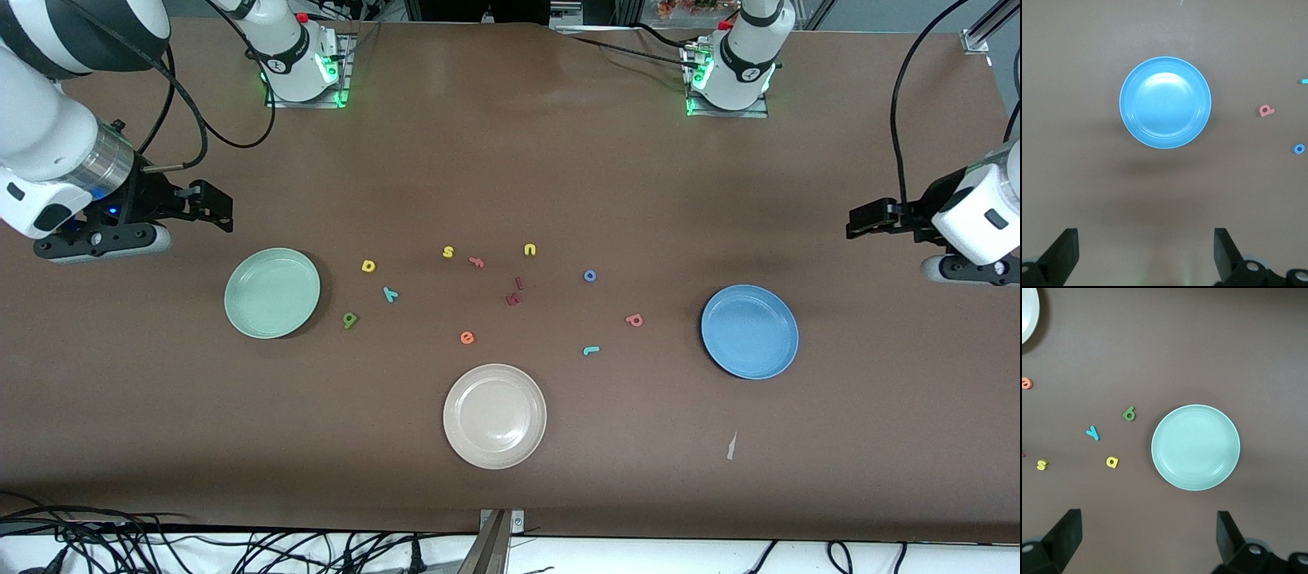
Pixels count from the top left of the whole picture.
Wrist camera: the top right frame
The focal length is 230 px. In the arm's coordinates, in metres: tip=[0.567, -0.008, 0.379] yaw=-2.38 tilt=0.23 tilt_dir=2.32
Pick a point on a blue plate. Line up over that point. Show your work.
Blue plate: at (1165, 102)
Spot straight below the gripper: (1156, 121)
Offset right in the image ~ 0.020 m
Offset up in the image ~ 0.043 m
Image right, in the arm's axes = (cos(yaw), sin(yaw)) = (cos(-2.38), sin(-2.38)) = (-0.724, -0.690)
Image up, in the arm's axes = (-sin(yaw), cos(yaw)) = (0.690, -0.724)
Move = offset right * image right + offset up * image up = 0.020 * (-0.724, -0.690) + 0.043 * (0.690, -0.724) = (0.015, -0.045) m
New position = tip + move = (0.567, -0.008) + (0.015, -0.045) = (0.582, -0.053) m
Distance to move = sqrt(0.015**2 + (-0.045)**2) = 0.047 m
Lined up to begin with (within 0.02 m)? 0.047 >= 0.02, so no
